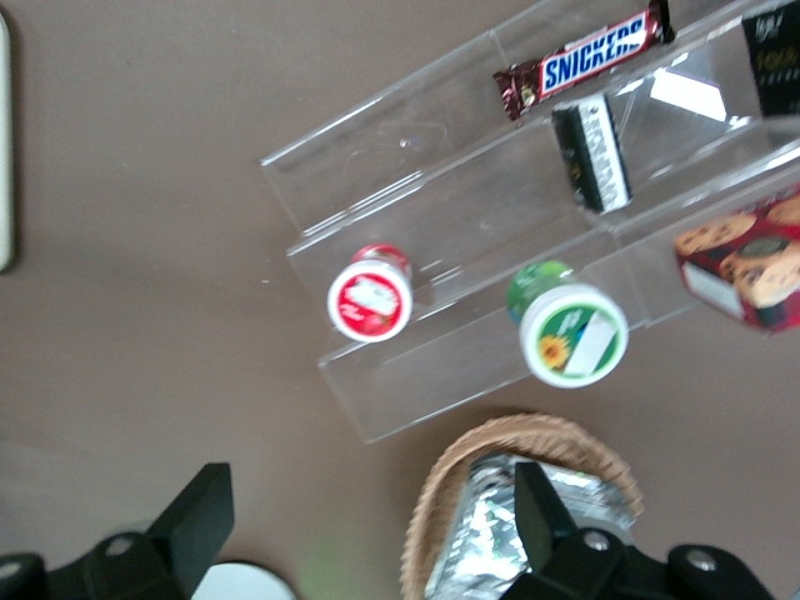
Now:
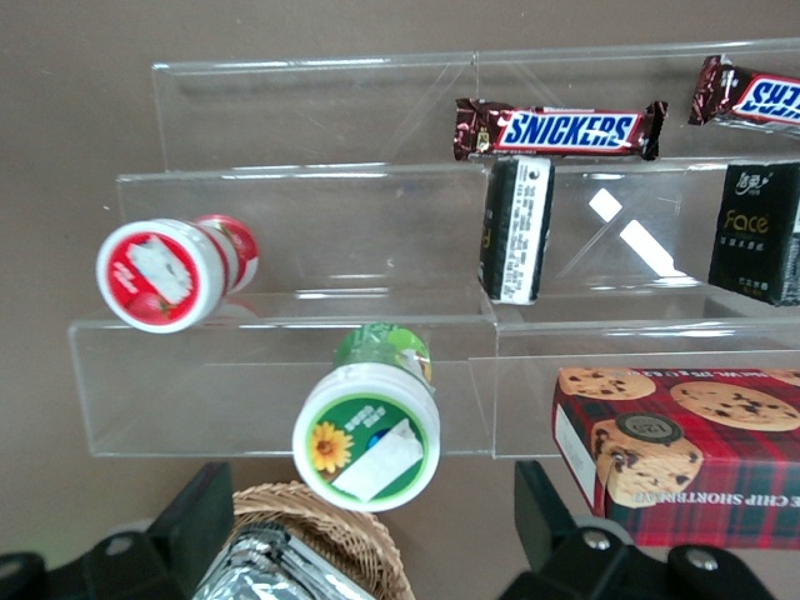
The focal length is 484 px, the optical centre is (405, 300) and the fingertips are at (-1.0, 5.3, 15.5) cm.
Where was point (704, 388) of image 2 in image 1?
[794, 203]
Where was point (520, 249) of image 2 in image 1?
[606, 167]
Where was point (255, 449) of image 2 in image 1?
[476, 392]
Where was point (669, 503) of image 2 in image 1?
[799, 290]
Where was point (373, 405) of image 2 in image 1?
[571, 312]
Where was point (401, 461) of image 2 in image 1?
[603, 340]
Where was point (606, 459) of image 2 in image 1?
[741, 280]
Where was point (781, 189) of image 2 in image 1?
[796, 22]
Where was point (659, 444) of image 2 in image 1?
[775, 254]
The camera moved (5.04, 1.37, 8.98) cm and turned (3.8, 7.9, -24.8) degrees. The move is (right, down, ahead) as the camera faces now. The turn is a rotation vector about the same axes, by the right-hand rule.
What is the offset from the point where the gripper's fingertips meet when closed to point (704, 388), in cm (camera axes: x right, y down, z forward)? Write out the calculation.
In image 1: (794, 203)
Lens distortion: small, but there's too little parallax to triangulate reliably
Depth by eye ~ 22.7 cm
Right of the camera ~ 14.2 cm
Down from the camera ~ 4.2 cm
Offset = (right, down, depth) - fingertips = (14.2, 4.2, 22.7) - (-1.0, 5.3, 15.5) = (15.2, -1.1, 7.2) cm
Would closing now pinch that exact spot? no
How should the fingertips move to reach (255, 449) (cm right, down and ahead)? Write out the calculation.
In image 1: (476, 392)
Lens distortion: small
With the camera's turn undone = (476, 392) rotated by (-3.8, -7.9, 24.8) degrees = (359, 432)
Shift in x = 359 - 255 = 104 px
Pixels from centre = 359 - 405 = -46 px
Depth = (focal length * move right - pixels from centre * move ahead) / shift = (484 * 5.04 - (-46) * 8.98) / 104 = (2439.36 - (-413.08)) / 104 = 2852.44 / 104 = 27.4 cm
Right of the camera = (x - centre x) * depth / focal length = (255 - 405) * 27.4 / 484 = -8.5 cm
Down from the camera = (y - centre y) * depth / focal length = (449 - 300) * 27.4 / 484 = 8.4 cm
Offset = (right, down, depth) - fingertips = (-8.5, 8.4, 27.4) - (-1.0, 5.3, 15.5) = (-7.5, 3.1, 11.9) cm
Would closing now pinch that exact spot? no
